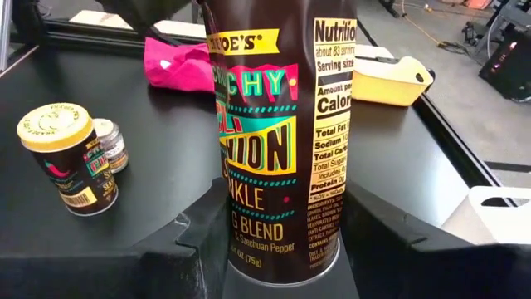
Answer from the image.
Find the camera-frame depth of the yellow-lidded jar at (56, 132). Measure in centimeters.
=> approx. 21 centimeters
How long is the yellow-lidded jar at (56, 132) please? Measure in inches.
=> approx. 5 inches
